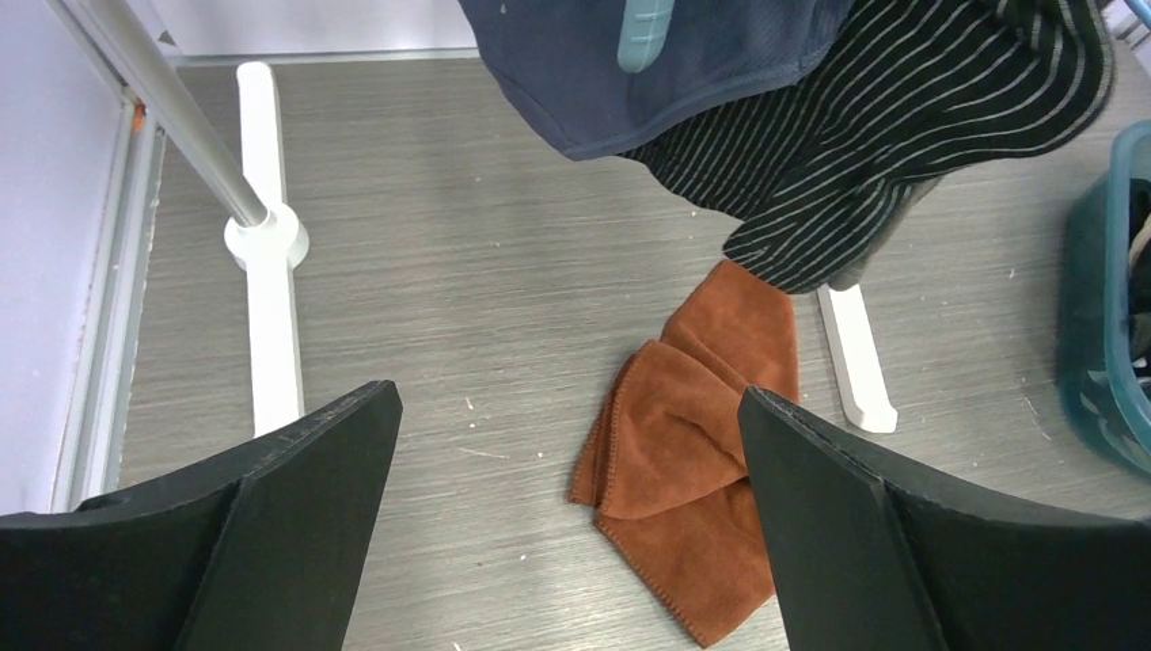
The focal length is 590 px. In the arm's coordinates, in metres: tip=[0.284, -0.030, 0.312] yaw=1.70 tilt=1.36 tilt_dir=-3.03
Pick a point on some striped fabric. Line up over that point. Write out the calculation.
Striped fabric: pixel (953, 84)
Spot straight below the gripper: (523, 550)
Error right in the picture ≈ 0.105 m
Error up in the picture ≈ 0.083 m
Picture right, in the arm's axes = (cos(yaw), sin(yaw)) = (cos(1.70), sin(1.70)) = (-0.129, 0.992)
Picture up, in the arm's axes = (-sin(yaw), cos(yaw)) = (-0.992, -0.129)
Move = error right × picture right + error up × picture up = 0.105 × (-0.129, 0.992) + 0.083 × (-0.992, -0.129) = (-0.096, 0.093) m
Goal = tip + move = (0.284, -0.030) + (-0.096, 0.093) = (0.188, 0.063) m
Length of the move = √((-0.096)² + 0.093²) = 0.134 m
Lined up already (within 0.02 m)? 0.134 ≥ 0.02, so no
